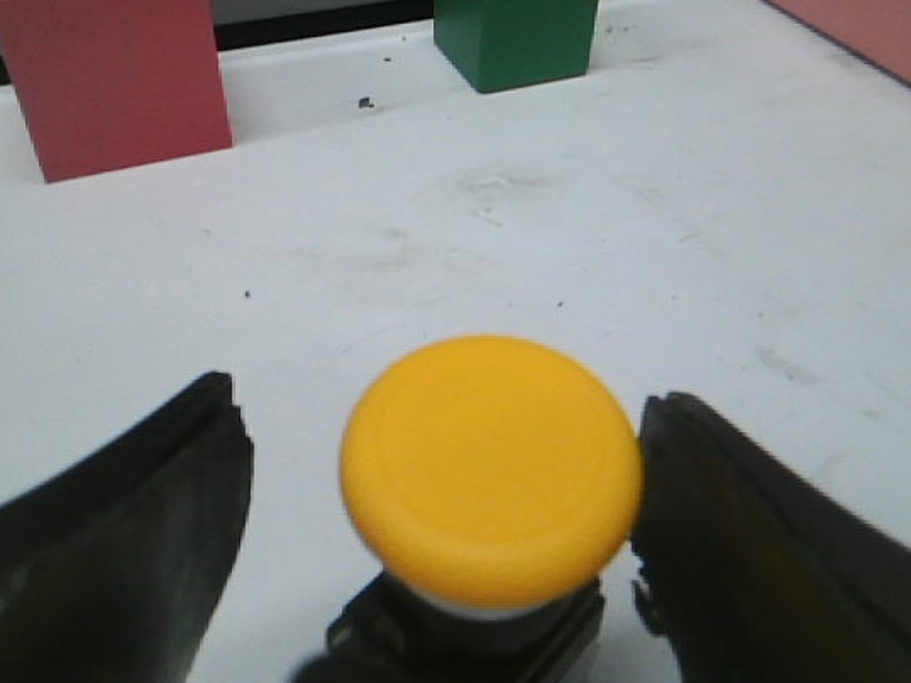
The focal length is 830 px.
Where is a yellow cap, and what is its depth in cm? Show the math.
Location: (493, 461)
Opposite edges: (342, 471), (640, 471)
Size in the image = 640 - 342 = 298 px
Physical size ~ 3.6 cm
Distance = focal length * physical size / size in the image = 830 * 3.6 / 298 = 10.0 cm
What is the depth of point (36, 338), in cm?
21.5
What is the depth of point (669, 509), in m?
0.103
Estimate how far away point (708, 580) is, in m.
0.094
